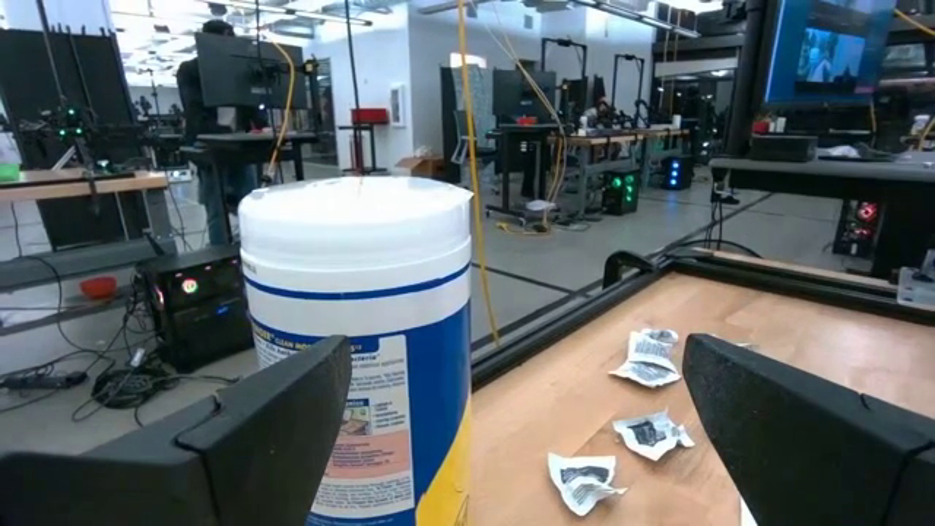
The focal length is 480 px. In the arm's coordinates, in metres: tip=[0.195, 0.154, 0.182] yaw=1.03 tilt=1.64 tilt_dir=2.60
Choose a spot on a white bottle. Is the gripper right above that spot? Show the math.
White bottle: pixel (358, 322)
Where the gripper would land: below the picture
Error right in the picture: about -0.054 m
Error up in the picture: about 0.070 m
Picture right, in the arm's axes = (cos(yaw), sin(yaw)) = (cos(1.03), sin(1.03)) = (0.515, 0.857)
Picture up, in the arm's axes = (-sin(yaw), cos(yaw)) = (-0.857, 0.515)
Move = error right * picture right + error up * picture up = -0.054 * (0.515, 0.857) + 0.070 * (-0.857, 0.515) = (-0.088, -0.010) m
New position = tip + move = (0.195, 0.154) + (-0.088, -0.010) = (0.107, 0.144) m
Distance to move = sqrt((-0.088)^2 + (-0.010)^2) = 0.089 m
Lined up (within 0.02 m)? 0.089 >= 0.02, so no
